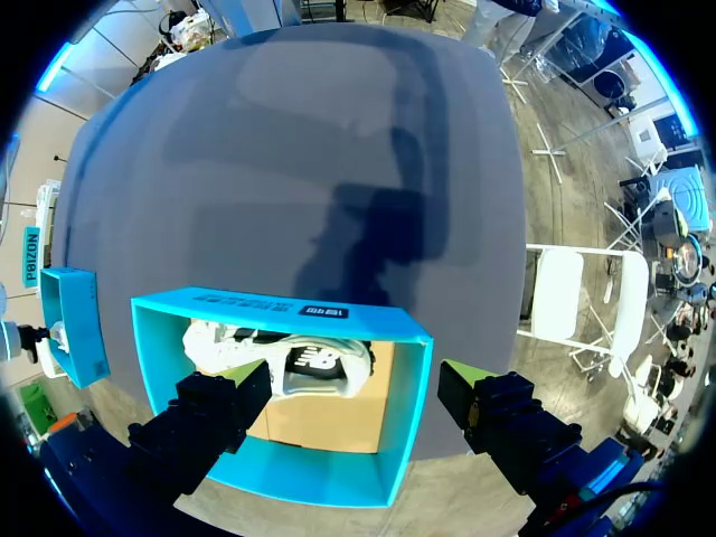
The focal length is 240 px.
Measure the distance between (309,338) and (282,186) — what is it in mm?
232

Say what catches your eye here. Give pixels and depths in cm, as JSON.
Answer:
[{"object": "white shoe", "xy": [297, 358], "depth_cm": 30.6}]

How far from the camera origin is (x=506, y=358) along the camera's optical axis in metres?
0.36

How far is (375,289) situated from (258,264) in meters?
0.18

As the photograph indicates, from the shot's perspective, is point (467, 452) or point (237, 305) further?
point (467, 452)

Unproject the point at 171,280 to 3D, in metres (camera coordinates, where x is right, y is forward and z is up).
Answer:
(-0.342, 0.342, -0.012)

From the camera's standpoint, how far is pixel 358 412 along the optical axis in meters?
0.35

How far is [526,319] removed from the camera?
1.12 m

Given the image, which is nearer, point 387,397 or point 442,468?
point 387,397

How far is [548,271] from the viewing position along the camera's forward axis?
0.72 metres

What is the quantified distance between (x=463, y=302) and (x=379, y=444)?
294 mm

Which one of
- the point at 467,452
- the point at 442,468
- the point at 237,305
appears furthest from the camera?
the point at 442,468

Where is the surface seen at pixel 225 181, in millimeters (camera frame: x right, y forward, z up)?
(-221, 336, 156)

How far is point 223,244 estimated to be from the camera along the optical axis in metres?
0.34

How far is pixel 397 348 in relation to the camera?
0.34m

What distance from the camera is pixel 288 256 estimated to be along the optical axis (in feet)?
1.13

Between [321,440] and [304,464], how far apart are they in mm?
61

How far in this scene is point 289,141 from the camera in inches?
13.19
